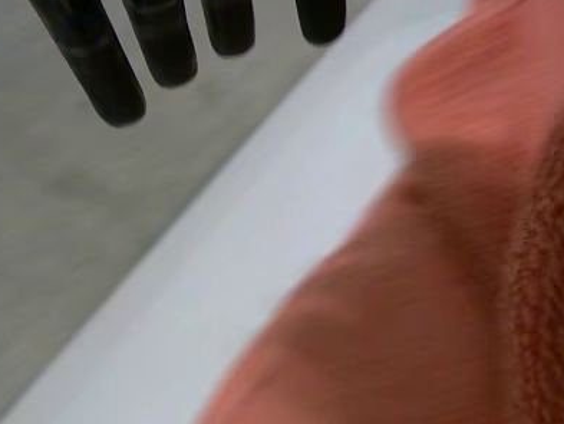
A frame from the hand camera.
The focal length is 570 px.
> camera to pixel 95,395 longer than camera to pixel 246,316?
yes
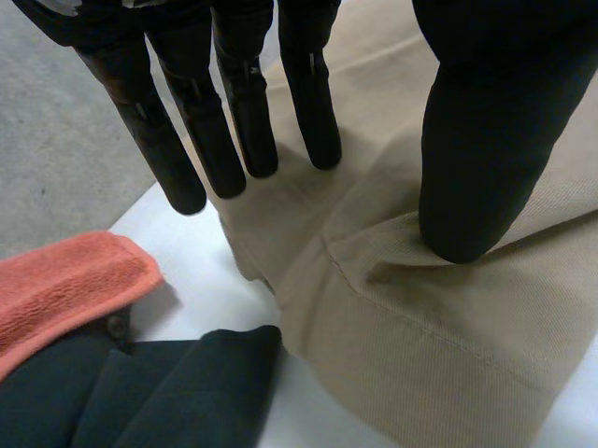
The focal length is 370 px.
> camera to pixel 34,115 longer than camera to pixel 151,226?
yes
